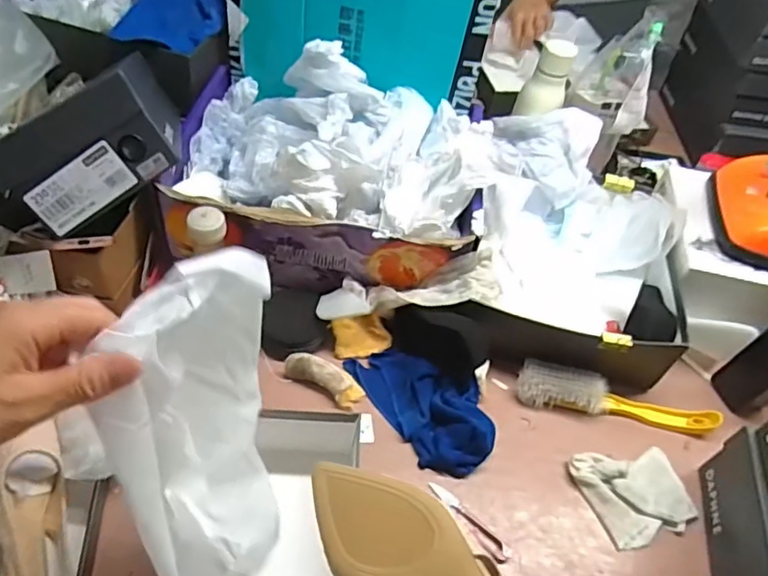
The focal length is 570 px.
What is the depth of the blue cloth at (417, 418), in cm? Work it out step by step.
Edge pixels: (386, 350), (476, 468)
Real size across the view ≈ 17.4 cm
Size in pixels = √((476 - 386)² + (468 - 350)²) = 148 px
Distance from the camera = focal length · real size / size in pixels = 570 · 17.4 / 148 = 67.0 cm
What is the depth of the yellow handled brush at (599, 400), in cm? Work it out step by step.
Edge pixels: (516, 380), (723, 423)
Real size across the view ≈ 25.6 cm
Size in pixels = √((723 - 516)² + (423 - 380)²) = 211 px
Distance from the camera = focal length · real size / size in pixels = 570 · 25.6 / 211 = 69.2 cm
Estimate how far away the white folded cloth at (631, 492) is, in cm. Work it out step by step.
Edge pixels: (586, 452), (644, 547)
Real size across the view ≈ 12.2 cm
Size in pixels = √((644 - 586)² + (547 - 452)²) = 111 px
Distance from the camera = focal length · real size / size in pixels = 570 · 12.2 / 111 = 62.6 cm
